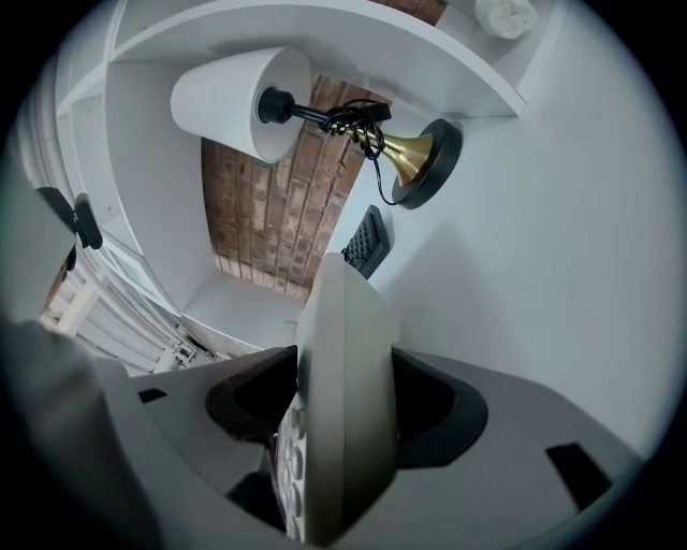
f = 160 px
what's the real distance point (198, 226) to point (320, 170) Approx. 43.0 centimetres
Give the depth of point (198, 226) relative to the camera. Approx. 41.3 centimetres
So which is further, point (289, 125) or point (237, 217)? Point (237, 217)
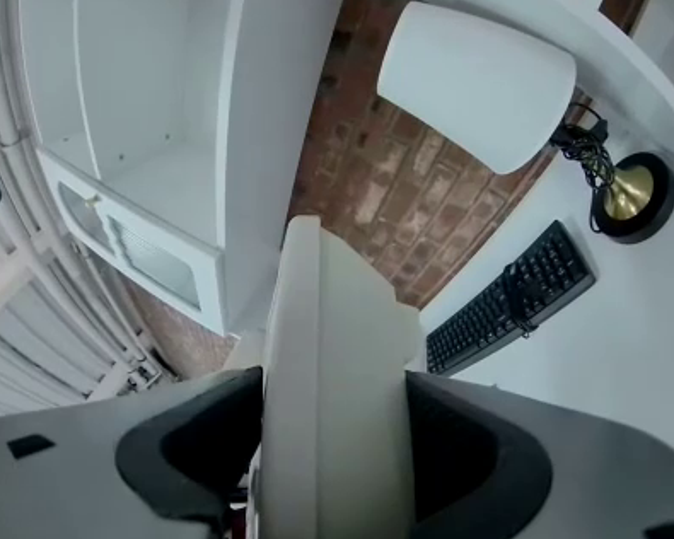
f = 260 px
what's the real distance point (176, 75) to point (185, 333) Approx. 183.1 centimetres
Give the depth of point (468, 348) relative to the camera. Approx. 49.3 centimetres
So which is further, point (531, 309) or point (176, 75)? Point (176, 75)
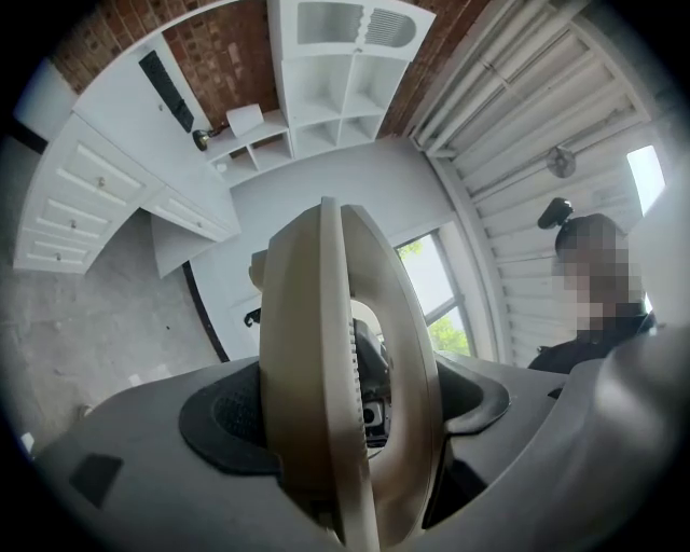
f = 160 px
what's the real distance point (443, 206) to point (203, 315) Approx. 262.1 centimetres
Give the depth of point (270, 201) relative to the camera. Approx. 126.8 centimetres
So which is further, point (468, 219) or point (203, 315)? Point (468, 219)
